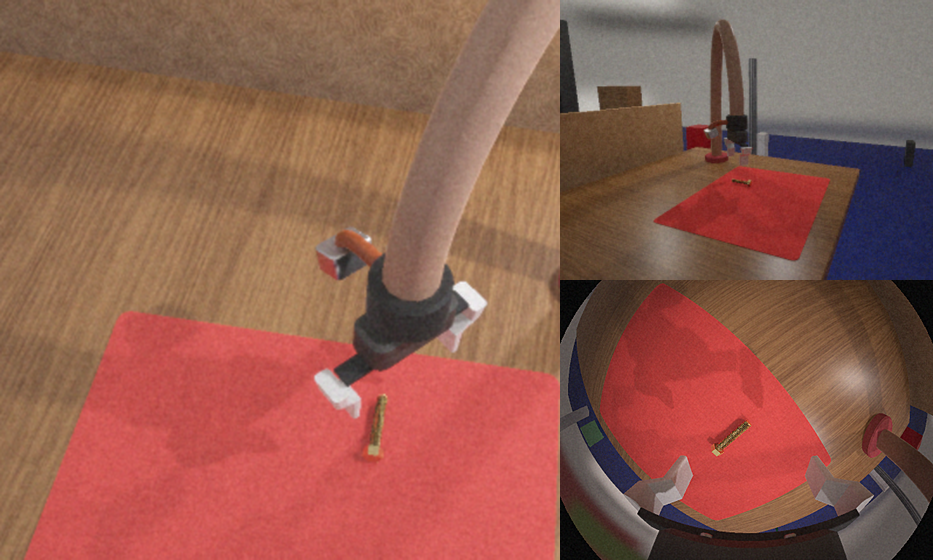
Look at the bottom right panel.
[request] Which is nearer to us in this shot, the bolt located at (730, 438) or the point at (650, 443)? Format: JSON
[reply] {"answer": "bolt located at (730, 438)"}
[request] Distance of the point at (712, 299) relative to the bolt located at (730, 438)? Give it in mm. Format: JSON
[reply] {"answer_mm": 178}
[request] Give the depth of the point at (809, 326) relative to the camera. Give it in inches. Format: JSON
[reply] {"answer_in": 4}
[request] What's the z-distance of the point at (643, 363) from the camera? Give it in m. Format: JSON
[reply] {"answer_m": 0.13}
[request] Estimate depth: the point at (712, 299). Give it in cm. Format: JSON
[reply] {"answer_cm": 10}
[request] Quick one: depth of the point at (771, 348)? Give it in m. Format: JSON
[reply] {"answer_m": 0.12}
